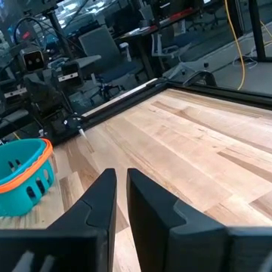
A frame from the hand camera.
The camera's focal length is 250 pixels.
closer one (the spot at pixel (x=113, y=49), the spot at pixel (x=14, y=142)) = the spot at pixel (x=14, y=142)
estimated 3D distance, the spot at pixel (x=100, y=50) to the spot at pixel (x=63, y=193) = 3.01 metres
3D dist the spot at pixel (x=14, y=142) to the spot at pixel (x=113, y=49) = 2.93 metres
camera distance difference the spot at pixel (x=100, y=50) vs the spot at pixel (x=70, y=118) = 2.43 metres
viewer distance to the spot at pixel (x=140, y=61) = 3.23 metres
deeper of the spot at pixel (x=63, y=193) and the spot at pixel (x=47, y=56) = the spot at pixel (x=47, y=56)
the spot at pixel (x=140, y=61) ↔ the spot at pixel (x=47, y=56) distance = 2.75 metres
